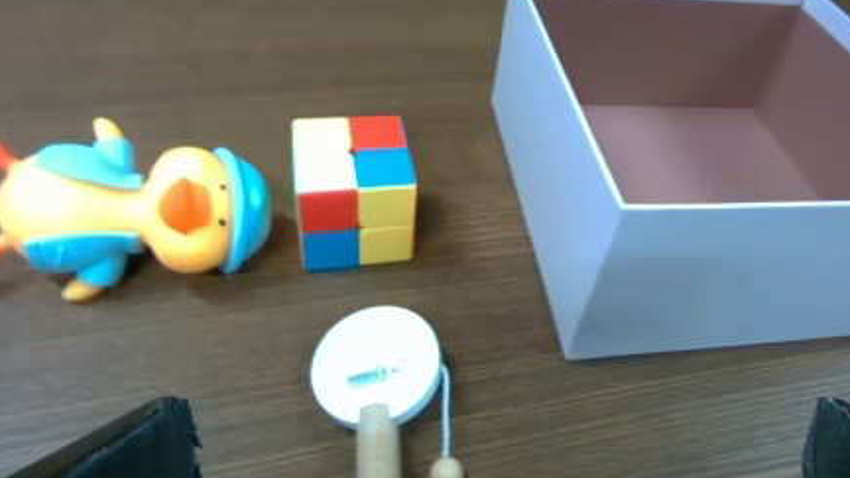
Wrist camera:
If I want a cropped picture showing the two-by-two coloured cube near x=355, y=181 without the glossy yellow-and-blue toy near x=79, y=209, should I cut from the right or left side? left
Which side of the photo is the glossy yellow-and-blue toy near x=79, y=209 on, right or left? left
